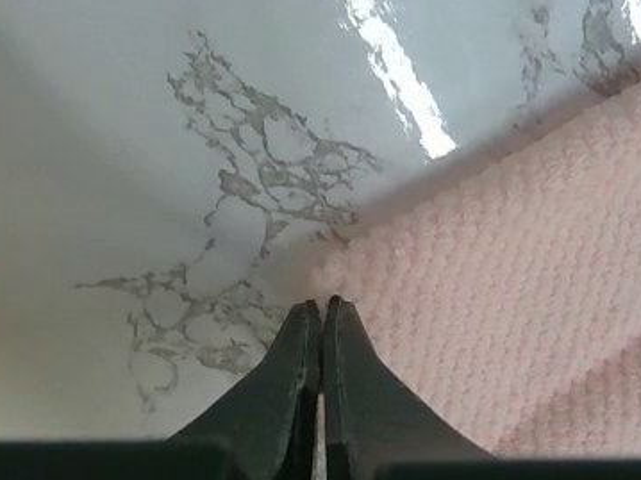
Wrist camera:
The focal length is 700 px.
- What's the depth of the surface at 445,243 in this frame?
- 6.4 inches.
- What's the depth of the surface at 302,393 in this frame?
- 3.7 inches.
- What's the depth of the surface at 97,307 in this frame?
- 5.8 inches.
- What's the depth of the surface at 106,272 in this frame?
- 5.7 inches.
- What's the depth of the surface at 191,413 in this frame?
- 6.5 inches.
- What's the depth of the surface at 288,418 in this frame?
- 3.4 inches.
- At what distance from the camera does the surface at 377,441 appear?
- 3.0 inches.
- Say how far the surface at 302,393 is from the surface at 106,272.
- 2.7 inches.
